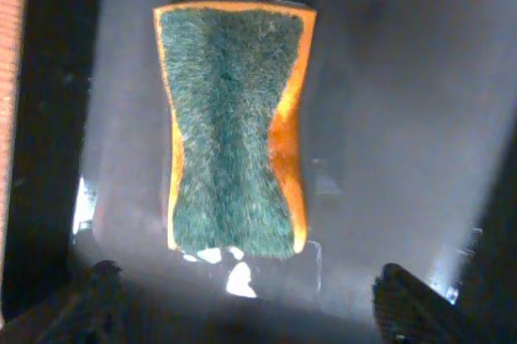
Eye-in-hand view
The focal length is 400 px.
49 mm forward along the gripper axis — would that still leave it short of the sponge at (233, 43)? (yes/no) yes
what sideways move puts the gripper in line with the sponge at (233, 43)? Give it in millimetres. Just about 4 mm left.
